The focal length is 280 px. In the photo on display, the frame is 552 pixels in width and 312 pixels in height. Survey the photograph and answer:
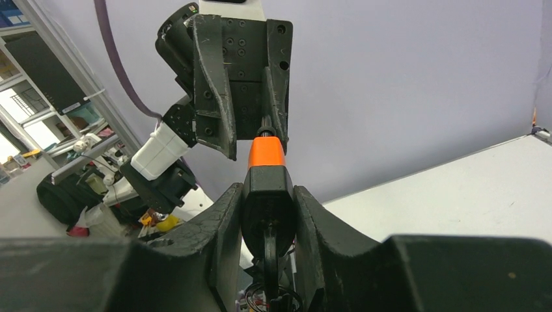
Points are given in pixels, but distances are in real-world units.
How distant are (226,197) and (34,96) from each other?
3.019 metres

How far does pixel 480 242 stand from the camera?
33 millimetres

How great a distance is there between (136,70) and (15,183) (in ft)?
7.364

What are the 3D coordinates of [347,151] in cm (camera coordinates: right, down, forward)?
(21.1, -1.3, 80.9)

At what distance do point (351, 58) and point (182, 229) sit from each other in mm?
678

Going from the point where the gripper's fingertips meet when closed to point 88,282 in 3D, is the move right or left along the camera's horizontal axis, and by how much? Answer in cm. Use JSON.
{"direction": "left", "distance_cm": 1.7}

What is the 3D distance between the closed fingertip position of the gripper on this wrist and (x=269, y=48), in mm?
128

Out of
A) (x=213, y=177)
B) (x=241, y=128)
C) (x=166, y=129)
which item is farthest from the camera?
(x=213, y=177)

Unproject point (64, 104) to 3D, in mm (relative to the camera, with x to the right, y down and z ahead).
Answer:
(-597, -144, 794)

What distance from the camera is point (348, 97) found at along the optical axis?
72.7cm

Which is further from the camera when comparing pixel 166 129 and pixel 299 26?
pixel 299 26

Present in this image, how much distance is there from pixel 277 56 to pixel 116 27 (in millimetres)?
552

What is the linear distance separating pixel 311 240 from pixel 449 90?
81.7 centimetres

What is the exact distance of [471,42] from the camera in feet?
2.203

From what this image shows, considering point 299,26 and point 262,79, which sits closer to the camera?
point 262,79

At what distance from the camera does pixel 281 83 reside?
0.708 ft

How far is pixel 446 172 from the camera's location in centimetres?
76.5

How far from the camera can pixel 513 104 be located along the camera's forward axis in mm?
760

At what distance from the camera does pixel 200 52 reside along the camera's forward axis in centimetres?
21.0

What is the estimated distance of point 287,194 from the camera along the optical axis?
112mm

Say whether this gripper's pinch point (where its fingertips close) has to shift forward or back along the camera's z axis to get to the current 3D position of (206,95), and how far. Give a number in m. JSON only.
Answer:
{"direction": "forward", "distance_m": 0.077}

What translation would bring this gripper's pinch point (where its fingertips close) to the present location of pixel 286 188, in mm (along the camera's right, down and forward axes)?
(8, -5, -36)

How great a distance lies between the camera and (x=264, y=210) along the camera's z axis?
4.46 inches

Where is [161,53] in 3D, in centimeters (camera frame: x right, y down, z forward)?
(-13.1, -11.9, 32.7)

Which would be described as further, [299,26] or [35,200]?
[35,200]

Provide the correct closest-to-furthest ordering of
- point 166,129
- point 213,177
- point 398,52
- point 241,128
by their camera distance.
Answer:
point 241,128 < point 166,129 < point 398,52 < point 213,177

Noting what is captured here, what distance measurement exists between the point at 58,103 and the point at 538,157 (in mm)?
1278
